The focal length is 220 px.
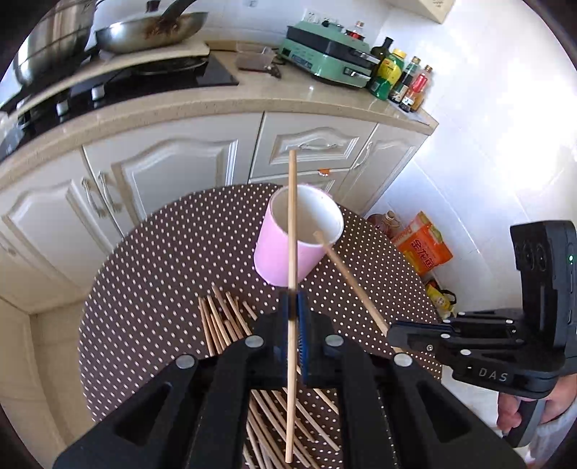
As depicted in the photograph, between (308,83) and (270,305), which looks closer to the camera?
(270,305)

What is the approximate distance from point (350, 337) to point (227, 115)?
1.509 feet

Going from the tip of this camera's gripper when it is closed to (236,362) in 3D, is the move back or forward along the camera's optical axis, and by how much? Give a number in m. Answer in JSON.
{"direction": "back", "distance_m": 0.065}

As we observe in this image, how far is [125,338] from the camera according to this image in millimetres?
190

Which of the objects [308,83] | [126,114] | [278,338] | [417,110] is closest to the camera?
[278,338]

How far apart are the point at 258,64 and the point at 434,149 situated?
81.7 cm

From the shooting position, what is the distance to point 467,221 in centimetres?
75.3

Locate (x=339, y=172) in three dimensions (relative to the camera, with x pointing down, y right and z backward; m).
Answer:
(-0.253, 0.182, -0.777)

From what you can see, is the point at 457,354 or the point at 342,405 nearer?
the point at 342,405

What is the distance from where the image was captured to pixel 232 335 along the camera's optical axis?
228 mm

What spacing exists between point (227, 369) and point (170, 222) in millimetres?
282

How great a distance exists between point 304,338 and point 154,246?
264mm

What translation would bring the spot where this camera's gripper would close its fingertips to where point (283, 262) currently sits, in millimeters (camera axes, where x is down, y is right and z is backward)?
(-13, -7, -103)

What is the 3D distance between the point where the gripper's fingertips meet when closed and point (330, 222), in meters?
0.134

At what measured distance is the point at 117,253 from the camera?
237mm

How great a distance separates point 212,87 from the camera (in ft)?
1.212

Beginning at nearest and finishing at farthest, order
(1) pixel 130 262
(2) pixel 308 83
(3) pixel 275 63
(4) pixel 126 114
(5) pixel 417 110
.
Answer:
(1) pixel 130 262, (4) pixel 126 114, (2) pixel 308 83, (3) pixel 275 63, (5) pixel 417 110

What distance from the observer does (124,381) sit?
0.535ft

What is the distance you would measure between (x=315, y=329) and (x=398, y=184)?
114.3 cm

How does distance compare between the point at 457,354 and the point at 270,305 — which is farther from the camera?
the point at 270,305

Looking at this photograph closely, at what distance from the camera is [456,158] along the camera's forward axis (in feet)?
2.343

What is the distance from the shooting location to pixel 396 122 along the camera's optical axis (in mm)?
632

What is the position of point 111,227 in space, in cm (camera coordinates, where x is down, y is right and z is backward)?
(-3.8, -49.7, -46.8)

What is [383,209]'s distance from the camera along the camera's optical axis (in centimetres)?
115.8

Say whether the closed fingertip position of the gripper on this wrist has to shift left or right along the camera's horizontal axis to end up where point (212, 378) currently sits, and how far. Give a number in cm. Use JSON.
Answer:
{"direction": "left", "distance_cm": 2.7}

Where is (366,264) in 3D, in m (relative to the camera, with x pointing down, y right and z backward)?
(0.039, 0.126, -0.349)

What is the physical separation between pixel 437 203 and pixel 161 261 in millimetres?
1076
